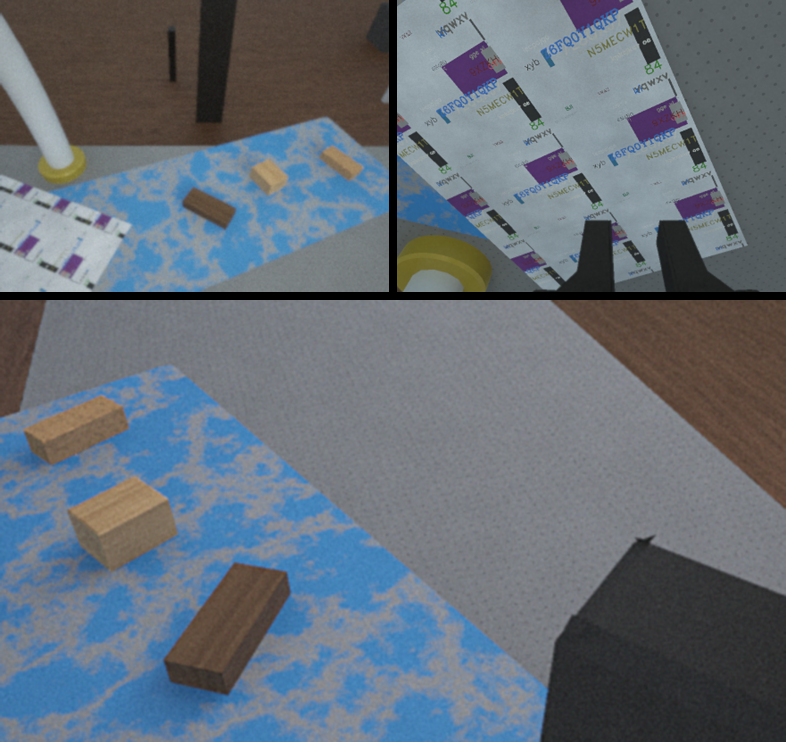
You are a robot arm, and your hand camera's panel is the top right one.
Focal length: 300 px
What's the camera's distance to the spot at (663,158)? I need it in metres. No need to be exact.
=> around 0.23 m
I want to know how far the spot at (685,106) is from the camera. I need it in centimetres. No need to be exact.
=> around 20 cm
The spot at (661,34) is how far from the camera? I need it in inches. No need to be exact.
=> around 7 in
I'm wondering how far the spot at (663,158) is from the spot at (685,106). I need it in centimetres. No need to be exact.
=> around 4 cm
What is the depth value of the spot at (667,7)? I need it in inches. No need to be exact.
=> around 7 in
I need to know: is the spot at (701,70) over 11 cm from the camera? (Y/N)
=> Y
